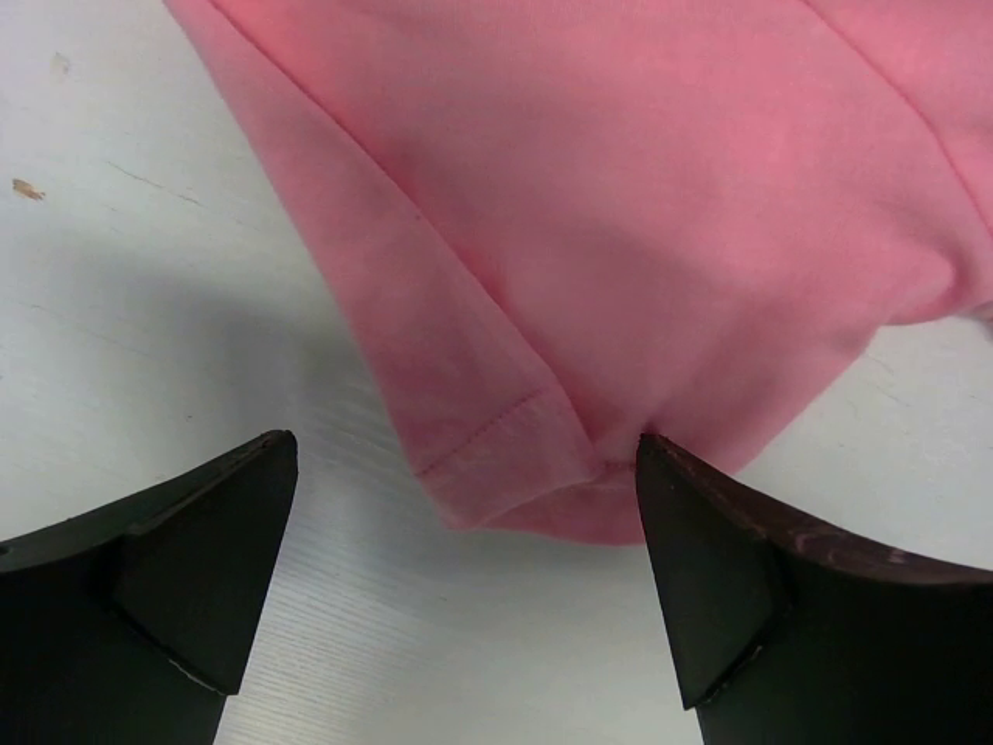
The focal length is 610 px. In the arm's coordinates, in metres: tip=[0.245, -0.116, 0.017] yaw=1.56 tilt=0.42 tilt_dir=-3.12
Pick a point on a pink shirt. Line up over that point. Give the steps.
Pink shirt: pixel (595, 224)
Spot straight below the gripper: (463, 440)
Error right in the picture: about 0.028 m
Error up in the picture: about 0.053 m
Picture right, in the arm's axes = (cos(yaw), sin(yaw)) = (cos(1.56), sin(1.56)) = (0.011, 1.000)
Picture up, in the arm's axes = (-sin(yaw), cos(yaw)) = (-1.000, 0.011)
Move = error right * picture right + error up * picture up = 0.028 * (0.011, 1.000) + 0.053 * (-1.000, 0.011) = (-0.053, 0.029) m
Target = tip + move = (0.245, -0.116) + (-0.053, 0.029) = (0.192, -0.087) m
Length of the move = sqrt((-0.053)^2 + 0.029^2) = 0.060 m
Lined up to begin with (within 0.02 m)? 0.060 >= 0.02, so no
